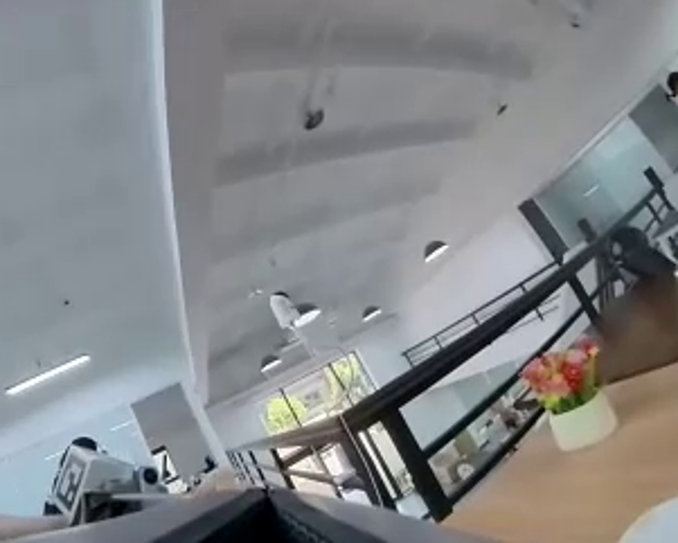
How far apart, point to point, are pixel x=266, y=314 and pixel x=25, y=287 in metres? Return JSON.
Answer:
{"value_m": 4.70}
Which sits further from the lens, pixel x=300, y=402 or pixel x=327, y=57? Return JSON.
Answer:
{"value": "pixel x=300, y=402"}
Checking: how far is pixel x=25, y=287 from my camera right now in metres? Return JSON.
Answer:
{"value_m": 2.89}
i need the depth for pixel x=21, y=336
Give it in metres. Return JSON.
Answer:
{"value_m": 3.33}
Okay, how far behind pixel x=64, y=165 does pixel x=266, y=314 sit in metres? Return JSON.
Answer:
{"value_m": 4.74}
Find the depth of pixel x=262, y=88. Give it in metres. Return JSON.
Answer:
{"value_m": 2.95}
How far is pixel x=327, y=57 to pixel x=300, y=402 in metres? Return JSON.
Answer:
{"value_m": 7.08}
